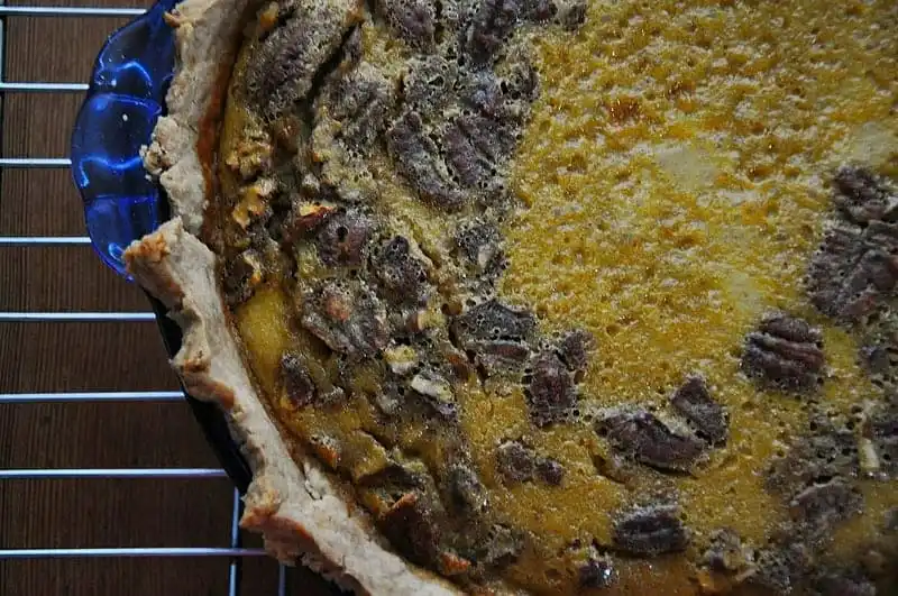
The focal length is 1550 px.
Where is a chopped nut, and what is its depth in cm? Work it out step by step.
Pixel: (650, 440)
Edge pixels: (597, 420), (702, 459)
Span in pixels = sqrt((702 - 597)**2 + (459 - 420)**2) = 112 px
Physical span ~ 2.5 cm
Distance from the camera = focal length * physical span / span in pixels = 1550 * 2.5 / 112 = 34.6 cm
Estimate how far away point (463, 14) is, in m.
0.359
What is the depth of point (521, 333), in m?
0.352
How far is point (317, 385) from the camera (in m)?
0.355
